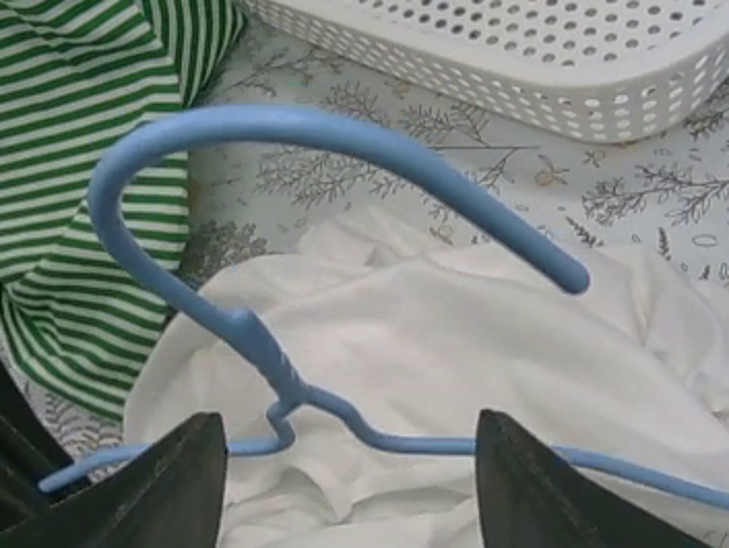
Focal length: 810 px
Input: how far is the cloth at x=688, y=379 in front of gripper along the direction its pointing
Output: 4.0 inches
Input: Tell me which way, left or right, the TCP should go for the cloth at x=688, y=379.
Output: right
